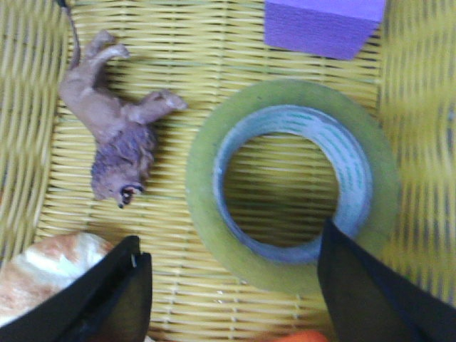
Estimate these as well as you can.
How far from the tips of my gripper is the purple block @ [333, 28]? Looks like 15.0 cm.
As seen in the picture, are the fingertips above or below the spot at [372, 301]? The fingertips appear above the spot at [372, 301] in the picture.
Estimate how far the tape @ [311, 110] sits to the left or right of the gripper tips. From here, 4.3 cm to the right.
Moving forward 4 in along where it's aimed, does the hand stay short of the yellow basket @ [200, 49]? yes
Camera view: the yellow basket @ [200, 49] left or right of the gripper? I'm going with left.
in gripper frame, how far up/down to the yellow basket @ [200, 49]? The gripper should go 5.8 cm up.
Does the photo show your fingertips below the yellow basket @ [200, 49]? Yes.
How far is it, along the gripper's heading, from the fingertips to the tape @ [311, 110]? Something like 9.2 cm.
